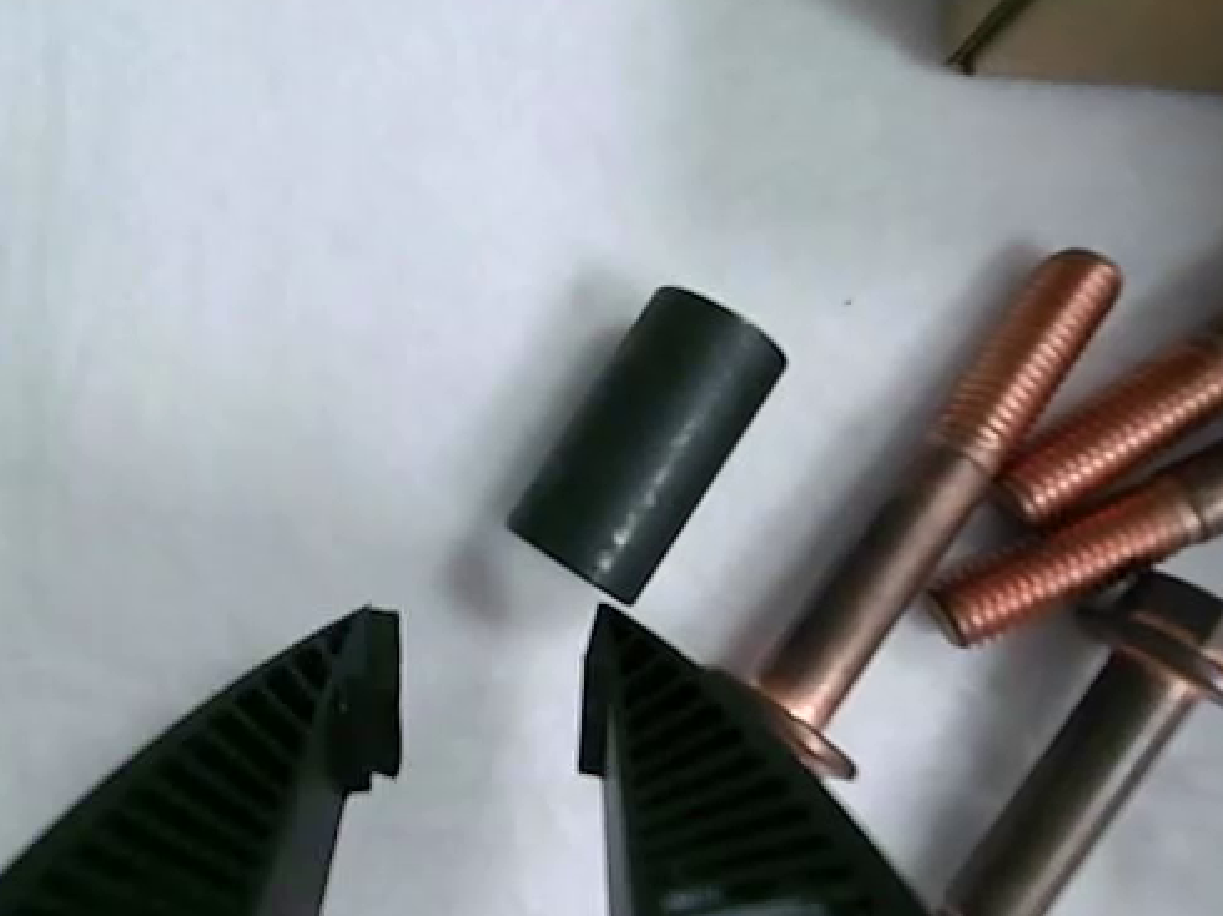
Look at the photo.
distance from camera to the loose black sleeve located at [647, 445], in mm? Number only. 130
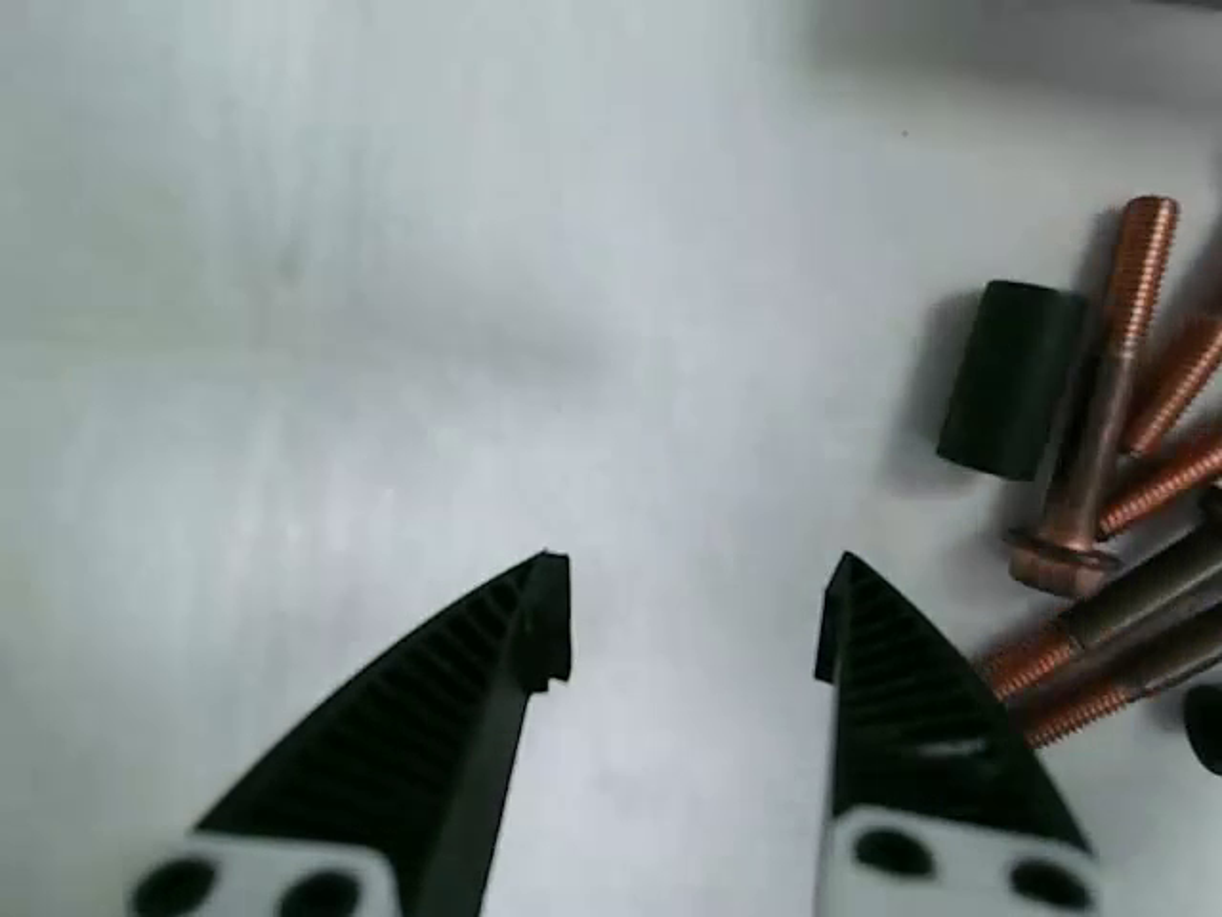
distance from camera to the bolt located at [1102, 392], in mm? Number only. 164
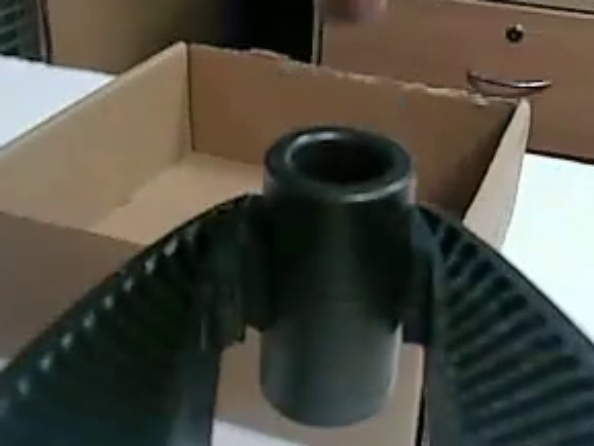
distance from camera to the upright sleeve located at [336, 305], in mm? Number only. 122
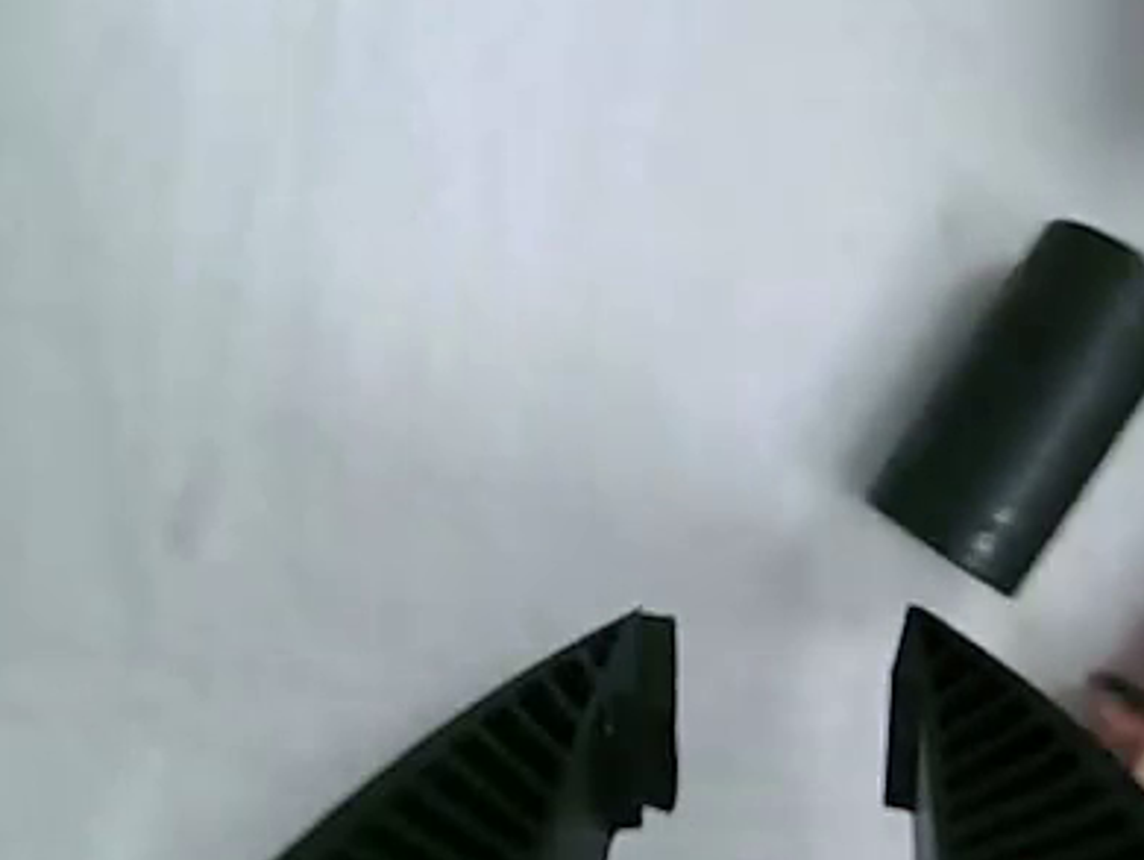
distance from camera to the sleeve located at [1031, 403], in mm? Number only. 128
